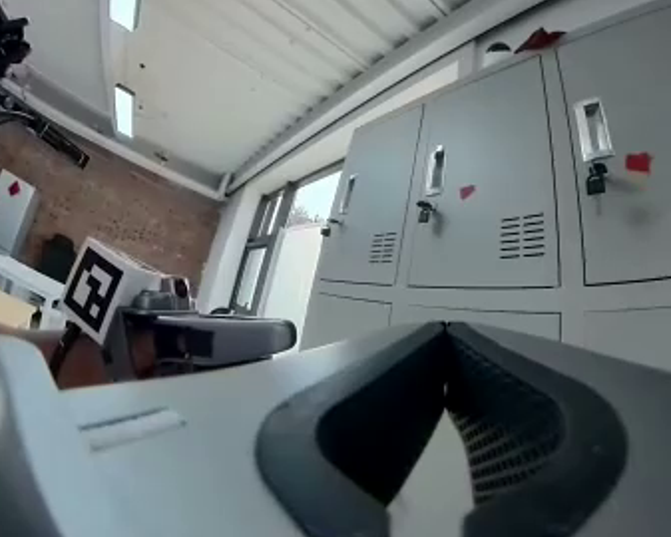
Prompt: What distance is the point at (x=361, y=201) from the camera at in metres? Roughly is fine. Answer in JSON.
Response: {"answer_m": 0.7}

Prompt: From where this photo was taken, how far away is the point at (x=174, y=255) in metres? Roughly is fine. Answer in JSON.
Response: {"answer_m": 5.7}

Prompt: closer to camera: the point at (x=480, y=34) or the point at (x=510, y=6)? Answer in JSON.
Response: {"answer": "point at (x=510, y=6)"}

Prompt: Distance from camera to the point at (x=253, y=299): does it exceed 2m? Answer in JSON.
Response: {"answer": true}

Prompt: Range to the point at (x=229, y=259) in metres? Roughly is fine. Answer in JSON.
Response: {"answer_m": 4.7}

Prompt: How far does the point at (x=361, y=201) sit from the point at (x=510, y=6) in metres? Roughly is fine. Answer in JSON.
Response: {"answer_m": 1.2}

